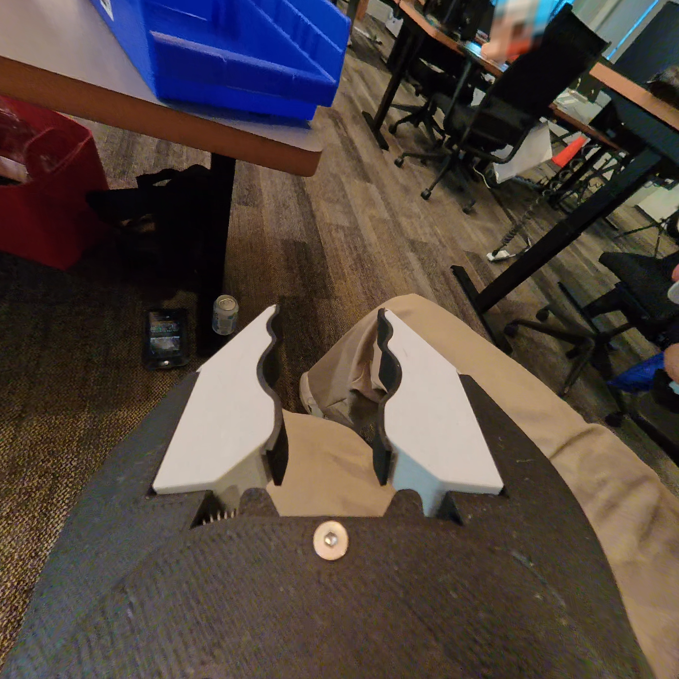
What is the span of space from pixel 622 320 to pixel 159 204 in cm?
293.6

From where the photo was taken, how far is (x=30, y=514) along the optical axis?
1.818 ft

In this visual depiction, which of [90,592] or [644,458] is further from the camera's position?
[644,458]

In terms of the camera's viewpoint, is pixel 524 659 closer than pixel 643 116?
Yes

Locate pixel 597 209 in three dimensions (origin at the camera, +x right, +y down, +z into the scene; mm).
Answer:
(932, -468, 1076)

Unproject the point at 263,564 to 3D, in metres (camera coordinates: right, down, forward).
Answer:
(-0.012, 0.036, 0.047)

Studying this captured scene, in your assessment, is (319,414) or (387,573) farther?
(319,414)

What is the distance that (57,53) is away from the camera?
0.26 metres

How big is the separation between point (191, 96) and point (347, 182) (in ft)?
5.48

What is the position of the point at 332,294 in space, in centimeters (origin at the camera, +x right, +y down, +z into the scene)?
(-3.2, -18.4, 120.8)

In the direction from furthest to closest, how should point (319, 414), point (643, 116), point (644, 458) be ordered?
point (644, 458) > point (643, 116) > point (319, 414)

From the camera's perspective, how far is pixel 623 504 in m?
0.24

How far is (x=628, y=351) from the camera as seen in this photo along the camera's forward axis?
1894 mm

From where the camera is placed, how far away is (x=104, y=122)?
27.8 centimetres

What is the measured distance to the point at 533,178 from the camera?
361.2cm

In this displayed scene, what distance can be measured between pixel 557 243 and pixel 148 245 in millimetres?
1489

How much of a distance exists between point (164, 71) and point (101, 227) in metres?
0.89

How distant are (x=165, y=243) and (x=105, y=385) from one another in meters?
0.38

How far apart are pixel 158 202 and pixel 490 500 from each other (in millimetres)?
831

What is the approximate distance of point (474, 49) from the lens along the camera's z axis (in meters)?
1.86

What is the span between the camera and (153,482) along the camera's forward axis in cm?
6.2

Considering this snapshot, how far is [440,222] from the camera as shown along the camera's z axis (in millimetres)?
1966

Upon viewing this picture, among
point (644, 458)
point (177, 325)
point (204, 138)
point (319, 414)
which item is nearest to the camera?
point (204, 138)
